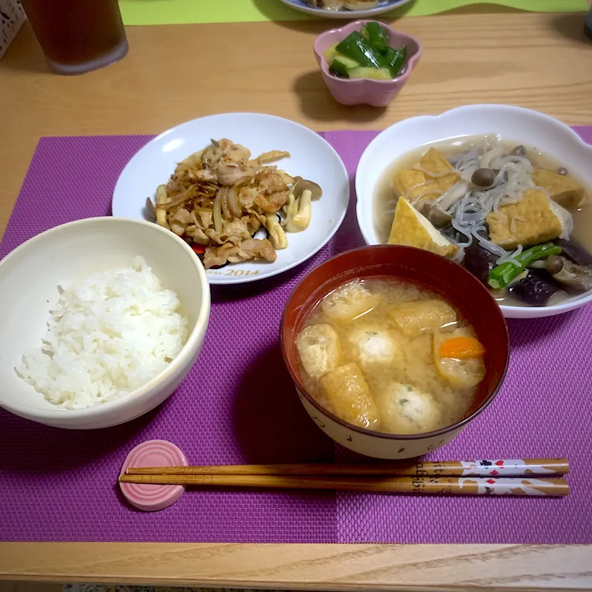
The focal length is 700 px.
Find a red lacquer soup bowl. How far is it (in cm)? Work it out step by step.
Location: (420, 276)
Edges: (283, 354), (504, 320)
Apparent size = √((504 − 283)² + (354 − 320)²) = 224 px
Actual size ≈ 11.1 cm
Distance = focal length × actual size ÷ apparent size = 700 × 11.1 ÷ 224 = 34.7 cm
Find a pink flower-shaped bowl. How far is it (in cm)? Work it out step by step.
Location: (365, 84)
Edges: (321, 69), (416, 65)
Apparent size = √((416 − 321)² + (69 − 65)²) = 95 px
Actual size ≈ 7.1 cm
Distance = focal length × actual size ÷ apparent size = 700 × 7.1 ÷ 95 = 52.3 cm
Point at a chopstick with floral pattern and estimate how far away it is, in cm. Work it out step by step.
Location: (375, 483)
Edges: (122, 480), (566, 486)
Apparent size = √((566 − 122)² + (486 − 480)²) = 444 px
Actual size ≈ 22.3 cm
Distance = focal length × actual size ÷ apparent size = 700 × 22.3 ÷ 444 = 35.2 cm
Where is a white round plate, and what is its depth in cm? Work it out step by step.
Location: (258, 142)
Edges: (131, 161), (347, 198)
Apparent size = √((347 − 131)² + (198 − 161)²) = 219 px
Actual size ≈ 15.3 cm
Distance = focal length × actual size ÷ apparent size = 700 × 15.3 ÷ 219 = 48.9 cm
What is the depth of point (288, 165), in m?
0.497
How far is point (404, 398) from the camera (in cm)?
33.9
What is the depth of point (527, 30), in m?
0.613
